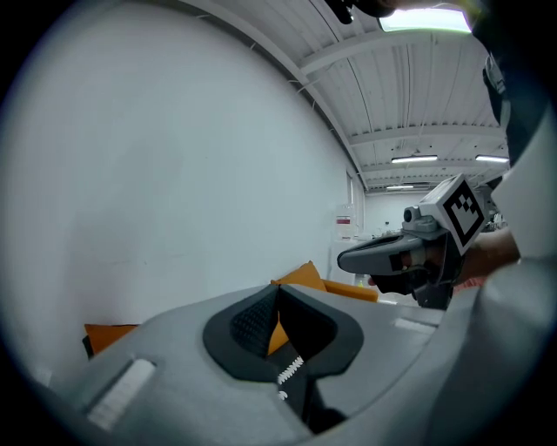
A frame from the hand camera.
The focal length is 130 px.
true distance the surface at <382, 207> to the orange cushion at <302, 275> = 614.6cm
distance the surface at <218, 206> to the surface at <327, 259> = 157.8cm
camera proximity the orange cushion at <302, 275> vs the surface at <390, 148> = the orange cushion at <302, 275>
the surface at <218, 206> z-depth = 63.9cm
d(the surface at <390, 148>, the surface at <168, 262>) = 416.2cm
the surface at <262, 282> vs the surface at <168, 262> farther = the surface at <262, 282>
